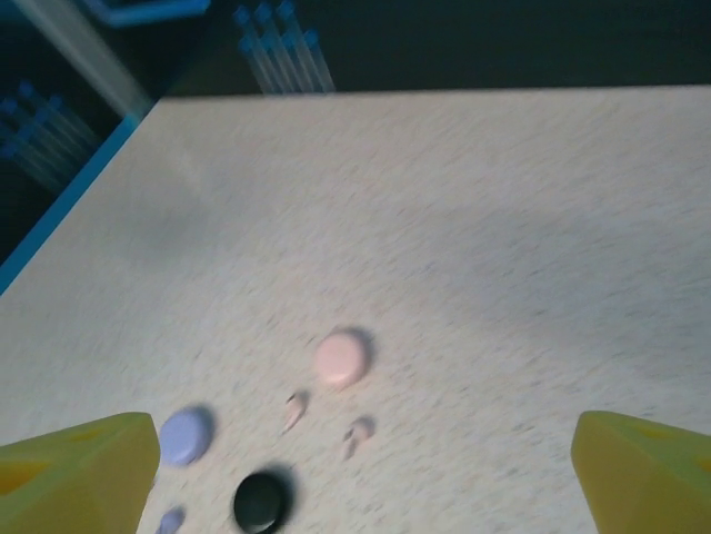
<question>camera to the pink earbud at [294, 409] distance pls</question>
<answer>37.6 centimetres</answer>
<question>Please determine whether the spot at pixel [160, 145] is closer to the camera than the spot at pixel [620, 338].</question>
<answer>No</answer>
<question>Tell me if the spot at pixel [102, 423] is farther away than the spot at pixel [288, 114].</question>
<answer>No</answer>
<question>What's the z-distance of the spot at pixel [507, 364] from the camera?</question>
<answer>34.9 centimetres</answer>
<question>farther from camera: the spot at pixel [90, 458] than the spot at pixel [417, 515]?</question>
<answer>No</answer>
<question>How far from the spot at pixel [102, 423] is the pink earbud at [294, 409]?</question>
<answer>30.6 centimetres</answer>
